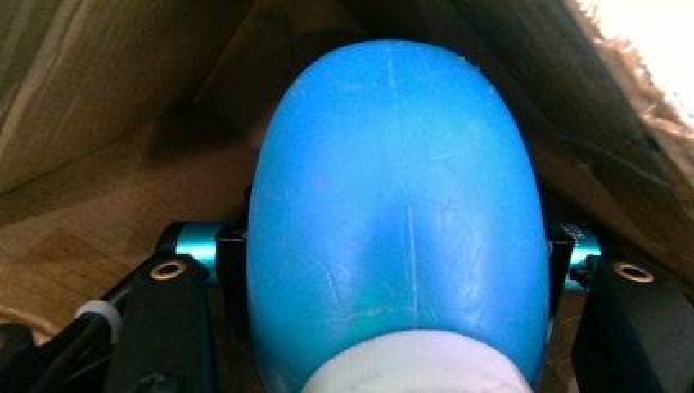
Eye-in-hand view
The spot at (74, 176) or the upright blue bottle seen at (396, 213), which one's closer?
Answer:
The upright blue bottle seen at (396, 213)
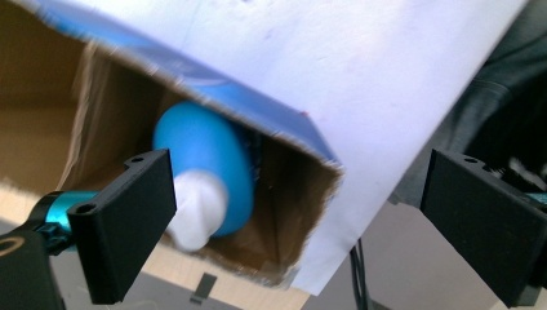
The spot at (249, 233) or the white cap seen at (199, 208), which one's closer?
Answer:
The white cap seen at (199, 208)
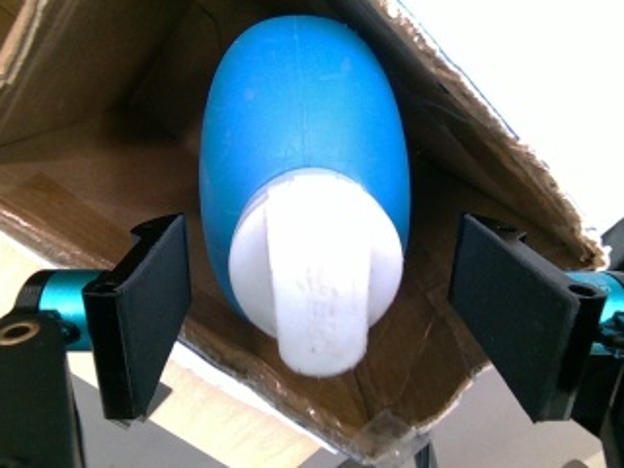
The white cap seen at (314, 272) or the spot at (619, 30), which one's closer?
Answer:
The white cap seen at (314, 272)
